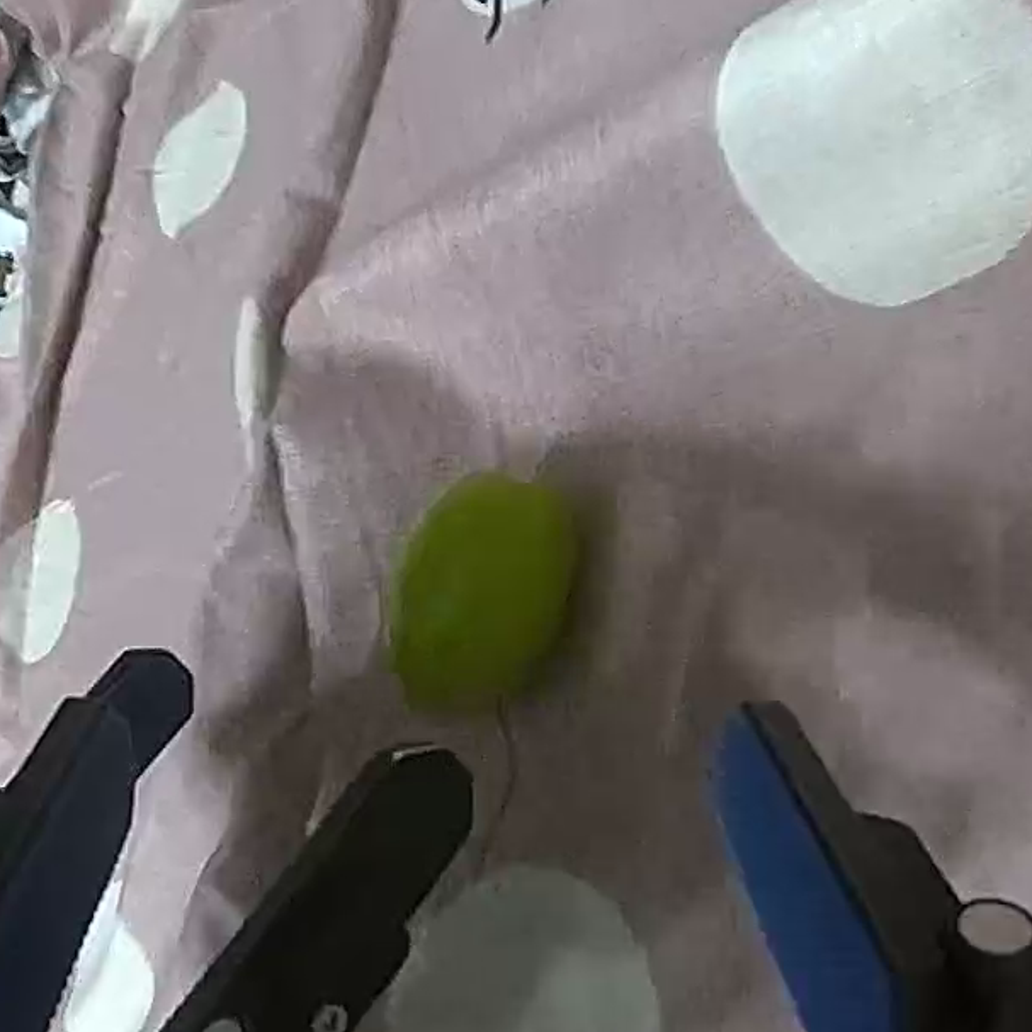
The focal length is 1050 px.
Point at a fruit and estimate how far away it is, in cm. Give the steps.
Position in the image: (483, 595)
Edge pixels: (454, 717), (510, 477)
Span in the image = √((510 - 454)² + (717 - 477)²) = 246 px
True span ≈ 4.9 cm
Distance = focal length × true span / span in the image = 1050 × 4.9 / 246 = 20.9 cm
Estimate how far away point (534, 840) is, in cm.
20.1
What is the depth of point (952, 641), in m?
0.15
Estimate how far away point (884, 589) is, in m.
0.16
